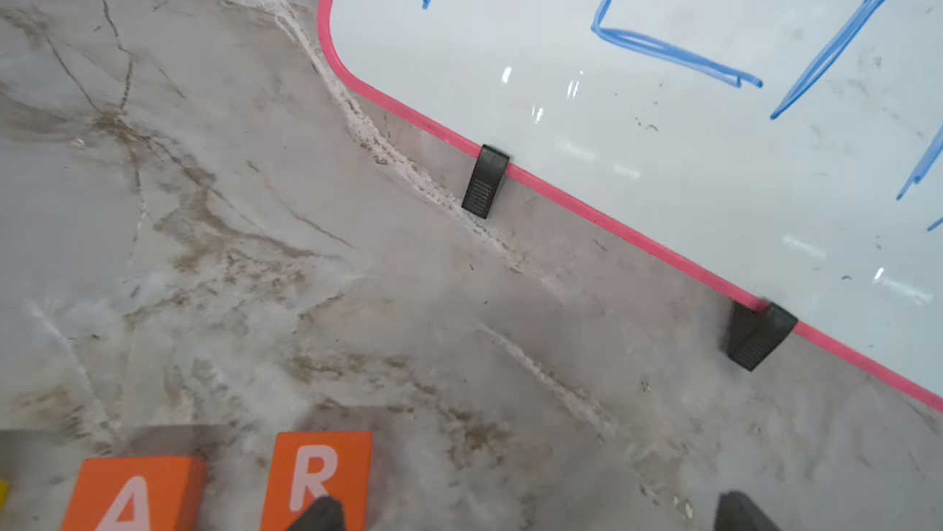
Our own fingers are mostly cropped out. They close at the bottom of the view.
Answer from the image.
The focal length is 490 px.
Query: Do you know how far the fingertips are from the block at pixel (133, 504)?
a: 0.5 inches b: 1.1 inches c: 2.3 inches d: 5.0 inches
Result: d
